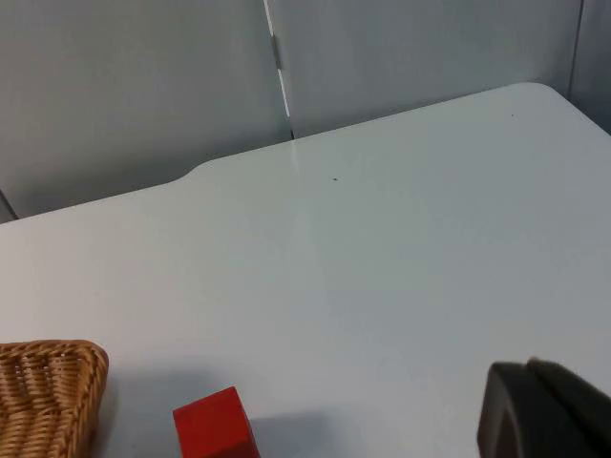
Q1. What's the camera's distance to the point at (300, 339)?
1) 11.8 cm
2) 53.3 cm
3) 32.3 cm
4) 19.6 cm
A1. 2)

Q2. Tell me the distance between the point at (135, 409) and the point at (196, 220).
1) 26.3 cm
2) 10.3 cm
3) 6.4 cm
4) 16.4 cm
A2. 1)

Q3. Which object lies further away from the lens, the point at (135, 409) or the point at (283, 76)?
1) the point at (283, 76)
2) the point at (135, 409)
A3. 1)

